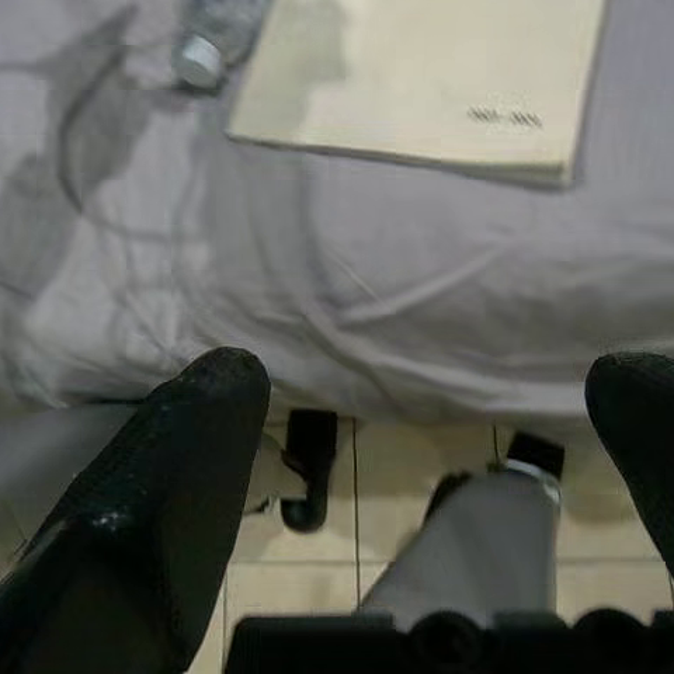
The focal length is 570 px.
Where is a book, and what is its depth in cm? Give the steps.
Pixel: (462, 84)
Edges: (257, 45), (586, 94)
Size in the image = √((586 − 257)² + (94 − 45)²) = 333 px
Actual size ≈ 17.8 cm
Depth = focal length × actual size ÷ size in the image = 570 × 17.8 ÷ 333 = 30.5 cm
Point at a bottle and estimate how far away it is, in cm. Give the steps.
Pixel: (219, 28)
Edges: (182, 34), (251, 47)
Size in the image = √((251 − 182)² + (47 − 34)²) = 70 px
Actual size ≈ 4.1 cm
Depth = focal length × actual size ÷ size in the image = 570 × 4.1 ÷ 70 = 33.4 cm
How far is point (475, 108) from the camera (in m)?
0.279
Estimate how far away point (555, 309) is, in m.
0.289
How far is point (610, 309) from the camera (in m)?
0.285
